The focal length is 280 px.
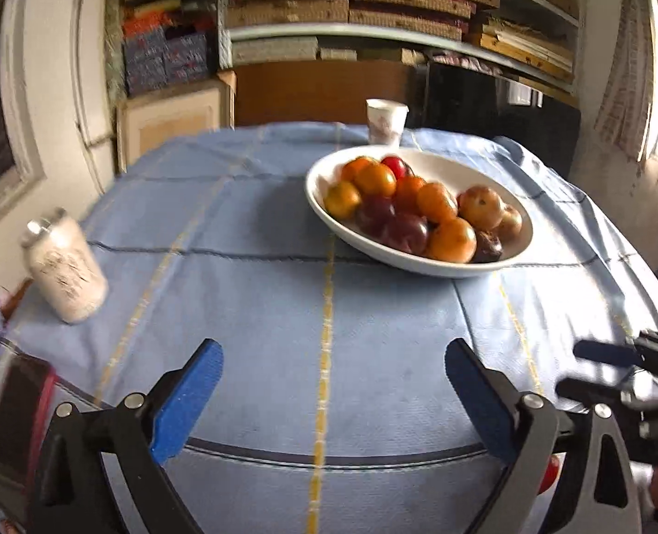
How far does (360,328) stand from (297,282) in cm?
6.5

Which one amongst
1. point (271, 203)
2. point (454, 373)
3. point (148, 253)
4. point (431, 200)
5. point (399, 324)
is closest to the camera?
point (454, 373)

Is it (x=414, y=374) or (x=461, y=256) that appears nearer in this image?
(x=414, y=374)

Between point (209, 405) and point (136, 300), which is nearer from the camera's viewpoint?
point (209, 405)

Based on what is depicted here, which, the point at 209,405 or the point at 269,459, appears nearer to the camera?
the point at 269,459

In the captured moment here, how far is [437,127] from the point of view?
1.105 meters

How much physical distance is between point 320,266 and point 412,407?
138 millimetres

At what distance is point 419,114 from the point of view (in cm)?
114.2

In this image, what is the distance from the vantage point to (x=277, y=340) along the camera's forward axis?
7.43 inches

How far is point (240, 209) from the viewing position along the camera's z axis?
1.017 ft

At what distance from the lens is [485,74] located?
91.6 centimetres

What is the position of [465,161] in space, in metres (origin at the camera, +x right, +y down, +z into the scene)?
(0.258, -0.201, 0.469)

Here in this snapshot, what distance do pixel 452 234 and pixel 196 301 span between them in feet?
0.690

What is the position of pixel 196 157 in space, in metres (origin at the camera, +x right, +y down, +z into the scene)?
(-0.238, -0.197, 0.443)

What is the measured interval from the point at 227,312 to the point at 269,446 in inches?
4.14

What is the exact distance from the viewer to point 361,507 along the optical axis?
10.9 centimetres

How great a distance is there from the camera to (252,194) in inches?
13.24

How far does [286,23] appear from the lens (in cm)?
88.5

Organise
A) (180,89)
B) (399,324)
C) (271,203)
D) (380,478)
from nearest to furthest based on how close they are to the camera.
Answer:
(380,478)
(399,324)
(271,203)
(180,89)

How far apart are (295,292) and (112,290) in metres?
0.180

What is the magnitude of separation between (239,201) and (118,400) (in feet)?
0.831

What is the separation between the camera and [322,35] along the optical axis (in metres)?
0.991

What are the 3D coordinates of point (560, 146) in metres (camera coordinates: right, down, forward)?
(1.263, -0.660, 1.061)
